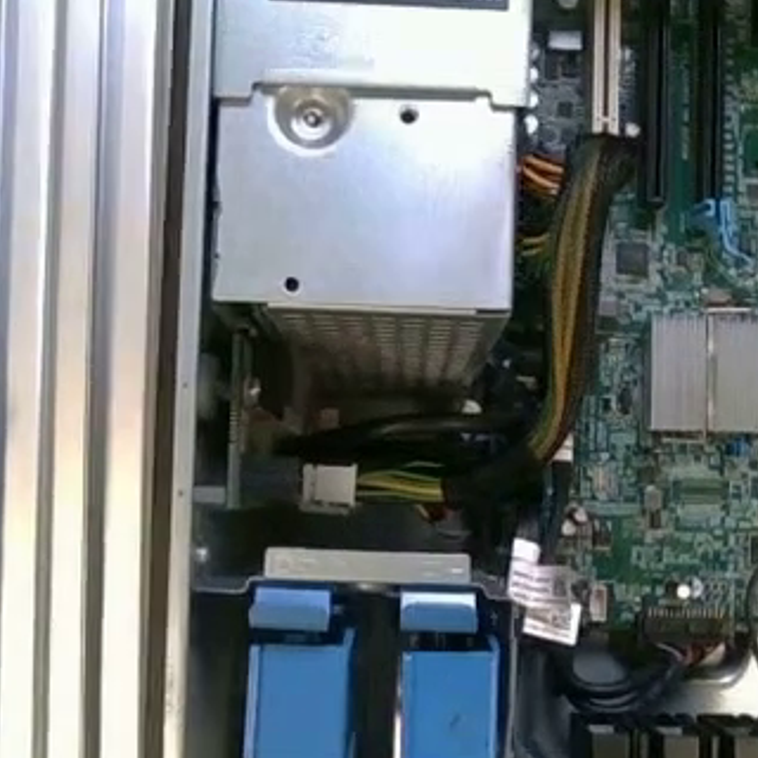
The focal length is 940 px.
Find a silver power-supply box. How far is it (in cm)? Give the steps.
Location: (373, 15)
Opposite edges: (216, 145), (515, 145)
Span in the image = 515 - 216 = 299 px
Physical span: about 6.2 cm
Depth = focal length * physical span / span in the image = 940 * 6.2 / 299 = 19.5 cm
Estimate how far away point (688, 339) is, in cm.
33.3
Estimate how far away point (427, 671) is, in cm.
19.9
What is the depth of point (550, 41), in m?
0.339
